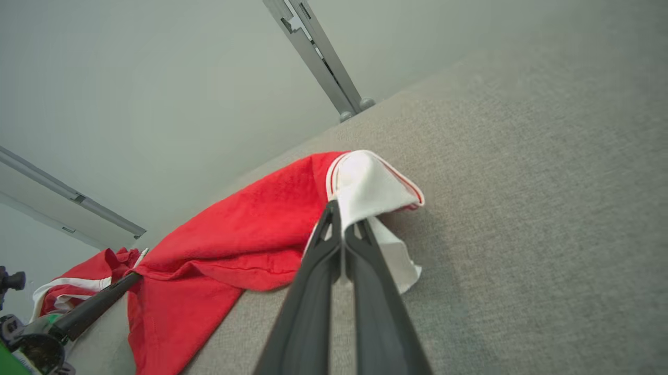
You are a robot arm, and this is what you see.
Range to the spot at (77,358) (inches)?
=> approx. 15.0 inches
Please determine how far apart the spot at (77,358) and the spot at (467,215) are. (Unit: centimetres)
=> approx. 59.4 centimetres
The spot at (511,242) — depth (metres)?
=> approx. 0.160 metres
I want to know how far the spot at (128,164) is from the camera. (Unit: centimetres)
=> approx. 77.3 centimetres
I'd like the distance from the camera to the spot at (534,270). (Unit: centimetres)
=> approx. 14.5 centimetres
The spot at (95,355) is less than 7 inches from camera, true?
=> no
